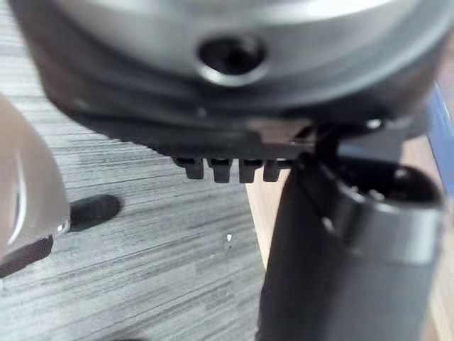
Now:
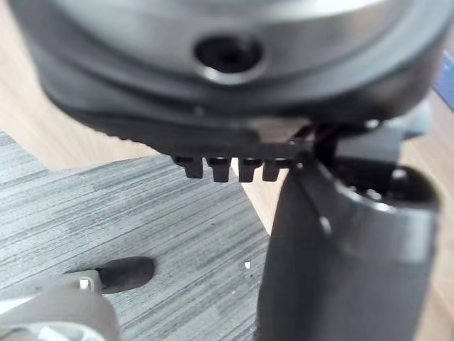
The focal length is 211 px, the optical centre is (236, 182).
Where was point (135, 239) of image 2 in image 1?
[140, 186]
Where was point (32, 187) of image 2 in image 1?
hidden
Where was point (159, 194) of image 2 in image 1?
hidden
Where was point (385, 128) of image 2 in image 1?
moved
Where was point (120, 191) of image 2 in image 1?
hidden
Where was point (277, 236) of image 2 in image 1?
on the gripper
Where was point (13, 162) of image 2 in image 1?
hidden
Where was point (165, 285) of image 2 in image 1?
[157, 235]
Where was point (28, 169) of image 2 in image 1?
hidden
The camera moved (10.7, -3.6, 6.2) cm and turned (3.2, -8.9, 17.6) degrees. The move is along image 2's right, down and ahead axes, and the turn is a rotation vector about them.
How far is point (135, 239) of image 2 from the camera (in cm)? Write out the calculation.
In image 1: (140, 186)
Lens distortion: small
With the camera's turn undone = (140, 186) rotated by (-3.2, 8.9, -17.6) degrees = (183, 220)
Disparity in x = 183 - 135 = 48 px
Pixels from centre = 183 - 236 = -53 px
Depth = (focal length * move right - pixels from centre * move ahead) / disparity = (211 * 10.7 - (-53) * 6.2) / 48 = (2257.7 - (-328.6)) / 48 = 2586.3 / 48 = 53.9 cm
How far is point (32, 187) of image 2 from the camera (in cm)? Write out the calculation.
In image 1: hidden, so can't triangulate
Depth by eye ~ 50.8 cm
